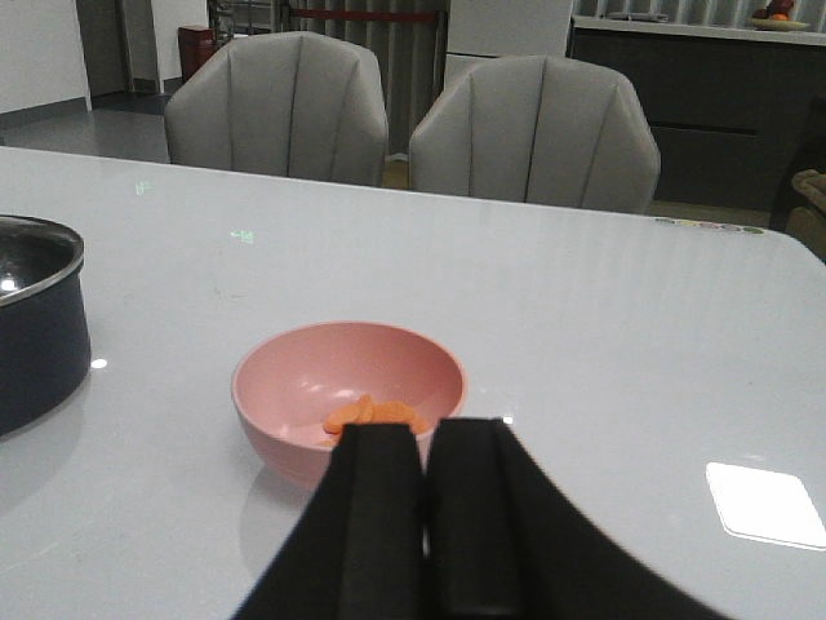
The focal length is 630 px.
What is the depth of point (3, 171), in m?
0.922
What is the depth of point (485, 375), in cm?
48.9
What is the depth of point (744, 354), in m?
0.540
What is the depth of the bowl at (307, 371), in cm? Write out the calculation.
Actual size ~ 13.9 cm
Edges: (242, 424), (461, 368)
Size in pixels = sqrt((461 - 242)**2 + (424 - 368)**2) = 226 px
Depth = focal length * actual size / size in pixels = 630 * 13.9 / 226 = 38.7 cm
